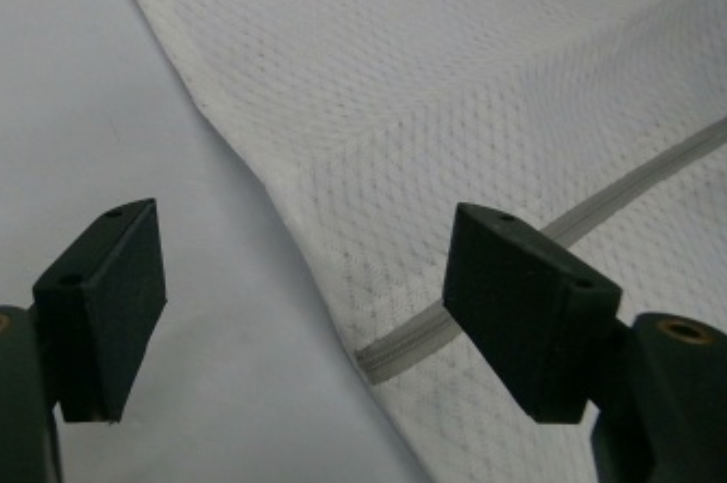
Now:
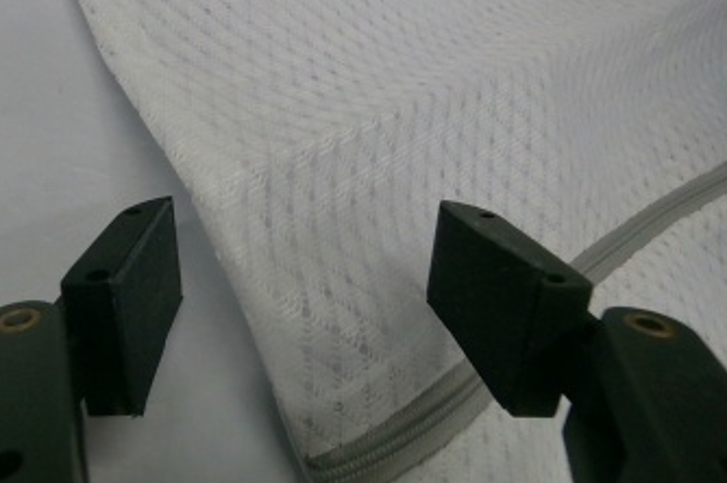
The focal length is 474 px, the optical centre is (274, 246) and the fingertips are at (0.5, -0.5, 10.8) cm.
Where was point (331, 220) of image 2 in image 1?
[359, 198]
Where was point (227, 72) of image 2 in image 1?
[280, 109]
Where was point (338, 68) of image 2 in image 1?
[357, 96]
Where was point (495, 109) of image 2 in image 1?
[477, 112]
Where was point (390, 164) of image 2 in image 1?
[399, 157]
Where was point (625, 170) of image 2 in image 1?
[603, 148]
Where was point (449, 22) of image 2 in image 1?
[442, 52]
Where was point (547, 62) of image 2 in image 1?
[517, 73]
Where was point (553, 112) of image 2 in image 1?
[525, 108]
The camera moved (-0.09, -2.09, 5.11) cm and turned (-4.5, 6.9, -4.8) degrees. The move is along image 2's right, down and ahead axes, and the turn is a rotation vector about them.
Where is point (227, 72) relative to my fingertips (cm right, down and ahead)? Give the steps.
Match in image 1: (280, 109)
Lens distortion: small
Corrected for the turn = (280, 109) rotated by (4.5, -6.9, 4.8) degrees = (236, 66)
Shift in x = 236 - 227 = 9 px, too small to triangulate
Depth ≈ 13.2 cm
Right of the camera = (x - centre x) · depth / focal length = (227 - 274) · 13.2 / 474 = -1.3 cm
Down from the camera = (y - centre y) · depth / focal length = (72 - 246) · 13.2 / 474 = -4.8 cm
From the fingertips = (right, down, depth) - fingertips = (-1.3, -4.8, 13.2) - (0.5, -0.5, 10.8) = (-1.8, -4.3, 2.4) cm
Between the fingers? no
